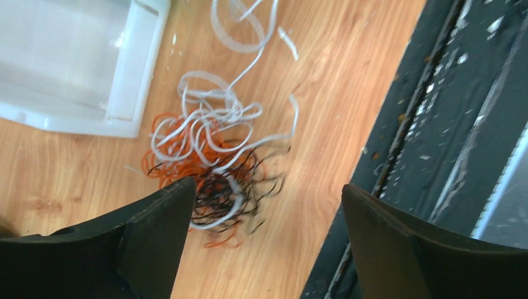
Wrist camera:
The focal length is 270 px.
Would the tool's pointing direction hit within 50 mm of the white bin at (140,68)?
No.
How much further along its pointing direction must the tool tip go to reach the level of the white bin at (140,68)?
Around 10.7 cm forward.
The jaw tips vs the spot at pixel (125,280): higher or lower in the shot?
In the shot, the jaw tips appear higher than the spot at pixel (125,280).
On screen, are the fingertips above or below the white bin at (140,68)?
The fingertips appear below the white bin at (140,68) in the photo.
